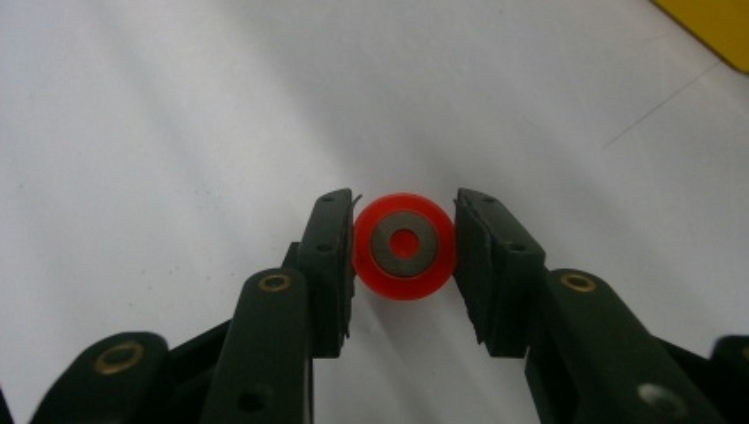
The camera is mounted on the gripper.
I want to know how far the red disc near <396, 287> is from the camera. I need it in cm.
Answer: 8.6 cm
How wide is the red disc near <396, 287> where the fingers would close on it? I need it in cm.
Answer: 2.3 cm
